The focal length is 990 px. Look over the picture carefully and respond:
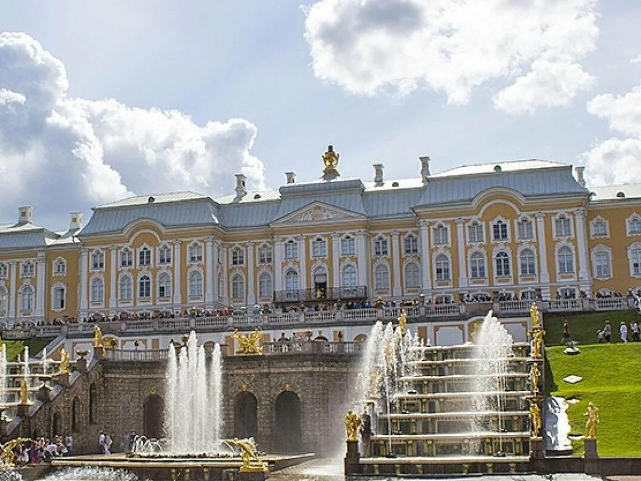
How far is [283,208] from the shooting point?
67289 millimetres

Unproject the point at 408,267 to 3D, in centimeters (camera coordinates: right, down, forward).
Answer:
(559, 174, 6441)

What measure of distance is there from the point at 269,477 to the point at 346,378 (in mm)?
14715

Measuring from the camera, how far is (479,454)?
30346mm

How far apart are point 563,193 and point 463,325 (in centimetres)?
1480

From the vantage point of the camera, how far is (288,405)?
4169 centimetres

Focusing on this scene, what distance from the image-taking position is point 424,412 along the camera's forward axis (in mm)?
34337

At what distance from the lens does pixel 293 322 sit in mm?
52177

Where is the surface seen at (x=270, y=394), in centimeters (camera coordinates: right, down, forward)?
(-207, 644, 4124)

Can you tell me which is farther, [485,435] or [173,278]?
[173,278]

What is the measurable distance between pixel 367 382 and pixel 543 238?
25395 mm

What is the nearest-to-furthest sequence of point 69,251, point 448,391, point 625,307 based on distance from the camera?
1. point 448,391
2. point 625,307
3. point 69,251

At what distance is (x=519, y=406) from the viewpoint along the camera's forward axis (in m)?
34.5

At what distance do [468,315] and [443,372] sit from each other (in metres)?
12.9

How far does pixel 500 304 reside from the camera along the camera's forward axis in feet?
168

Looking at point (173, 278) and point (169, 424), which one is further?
point (173, 278)

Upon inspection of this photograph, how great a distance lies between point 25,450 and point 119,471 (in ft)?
16.5

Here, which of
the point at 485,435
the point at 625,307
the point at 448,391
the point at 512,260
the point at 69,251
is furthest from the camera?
the point at 69,251

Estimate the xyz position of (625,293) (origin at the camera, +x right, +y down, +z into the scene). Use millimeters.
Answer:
(17664, 3119, 59711)

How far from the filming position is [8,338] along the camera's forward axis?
57872mm

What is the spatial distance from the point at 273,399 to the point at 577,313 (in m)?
17.3

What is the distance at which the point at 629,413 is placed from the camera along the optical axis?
102 feet
